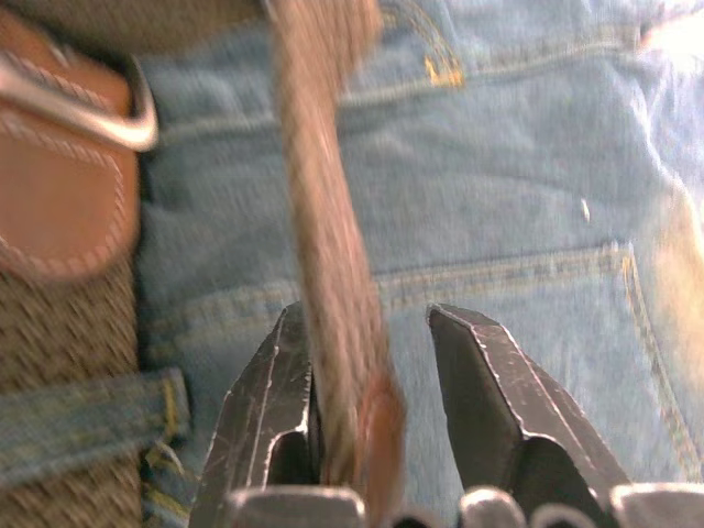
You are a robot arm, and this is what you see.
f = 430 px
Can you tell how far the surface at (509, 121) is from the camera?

The surface at (509, 121) sits about 7.4 inches away.

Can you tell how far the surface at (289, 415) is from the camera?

The surface at (289, 415) sits about 2.4 inches away.

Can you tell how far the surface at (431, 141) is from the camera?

The surface at (431, 141) sits about 6.7 inches away.

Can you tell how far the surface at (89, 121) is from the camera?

The surface at (89, 121) sits about 4.1 inches away.

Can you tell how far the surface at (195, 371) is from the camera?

The surface at (195, 371) sits about 4.7 inches away.

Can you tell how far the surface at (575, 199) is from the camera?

The surface at (575, 199) sits about 7.6 inches away.

